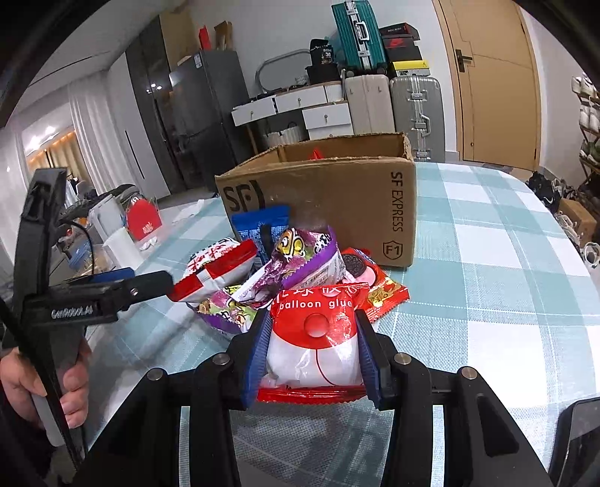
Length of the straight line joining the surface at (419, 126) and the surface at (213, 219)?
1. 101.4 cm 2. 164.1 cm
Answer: 2
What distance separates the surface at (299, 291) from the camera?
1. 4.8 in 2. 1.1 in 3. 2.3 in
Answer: 1
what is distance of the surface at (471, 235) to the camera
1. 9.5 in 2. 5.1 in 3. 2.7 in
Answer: 1
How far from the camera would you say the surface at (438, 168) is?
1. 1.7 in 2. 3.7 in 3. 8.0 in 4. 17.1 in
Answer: 4
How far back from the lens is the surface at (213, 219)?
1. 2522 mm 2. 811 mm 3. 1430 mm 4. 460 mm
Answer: 4
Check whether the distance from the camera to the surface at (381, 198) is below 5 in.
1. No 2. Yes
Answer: 1
